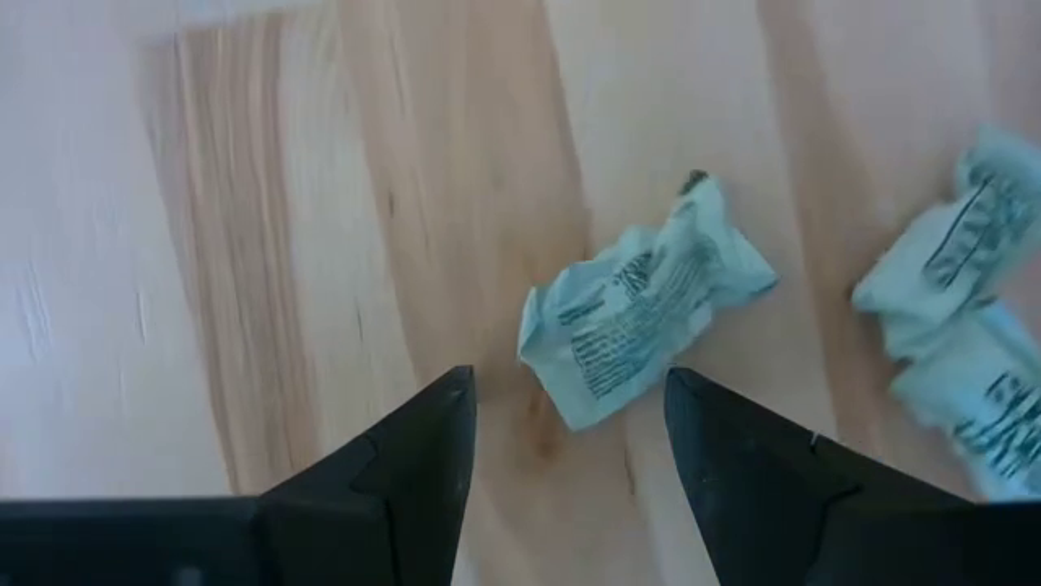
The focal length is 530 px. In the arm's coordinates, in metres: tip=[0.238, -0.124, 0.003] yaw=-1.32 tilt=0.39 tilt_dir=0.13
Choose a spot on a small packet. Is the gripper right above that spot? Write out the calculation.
Small packet: pixel (623, 310)
Where the gripper would land: (573, 390)
Gap right in the image ≈ 0.009 m
Gap up in the image ≈ 0.016 m
Image right, in the arm's axes = (cos(yaw), sin(yaw)) = (cos(-1.32), sin(-1.32)) = (0.248, -0.969)
Image up, in the arm's axes = (-sin(yaw), cos(yaw)) = (0.969, 0.248)
Move = gap right * image right + gap up * image up = 0.009 * (0.248, -0.969) + 0.016 * (0.969, 0.248) = (0.018, -0.005) m
New position = tip + move = (0.238, -0.124) + (0.018, -0.005) = (0.256, -0.129) m
Length of the move = sqrt(0.018^2 + (-0.005)^2) = 0.019 m
Lined up (within 0.02 m)? 0.019 < 0.02, so yes
